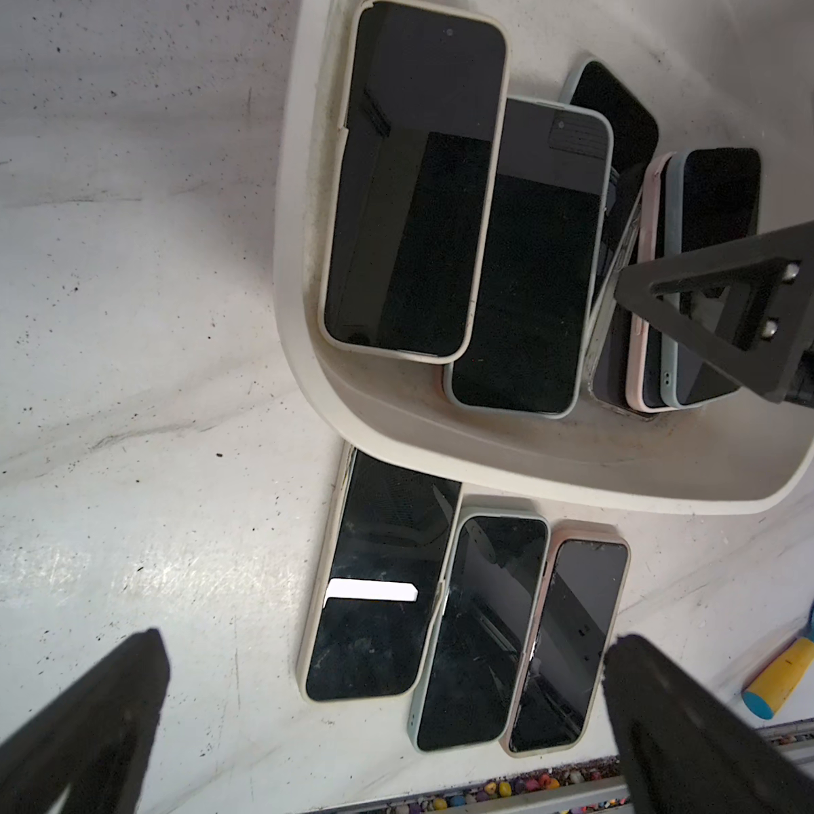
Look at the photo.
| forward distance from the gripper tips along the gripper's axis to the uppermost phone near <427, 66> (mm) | 185 |
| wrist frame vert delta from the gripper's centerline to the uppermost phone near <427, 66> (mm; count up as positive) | 121 |
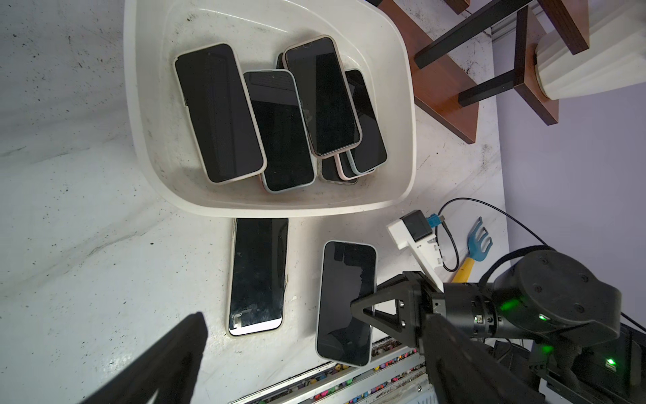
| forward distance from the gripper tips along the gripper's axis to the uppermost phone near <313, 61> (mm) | 300 |
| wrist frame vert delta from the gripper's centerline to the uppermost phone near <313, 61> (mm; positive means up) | 106 |
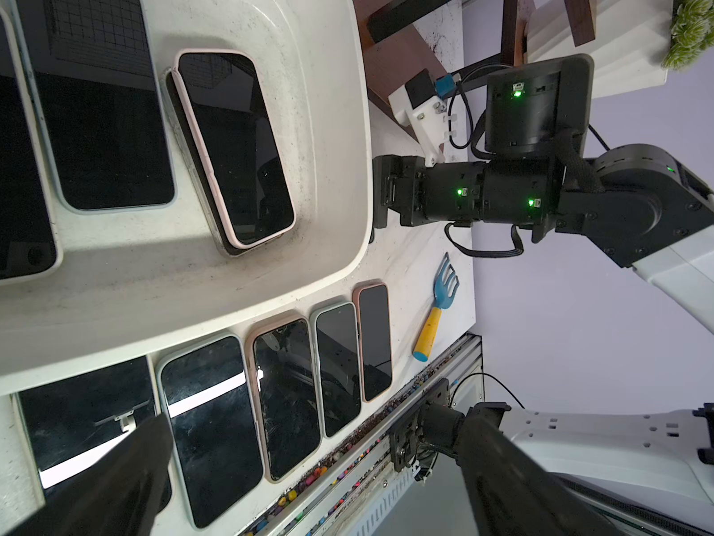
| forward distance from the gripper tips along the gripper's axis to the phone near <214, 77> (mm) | 240 |
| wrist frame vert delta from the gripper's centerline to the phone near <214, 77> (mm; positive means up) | 106 |
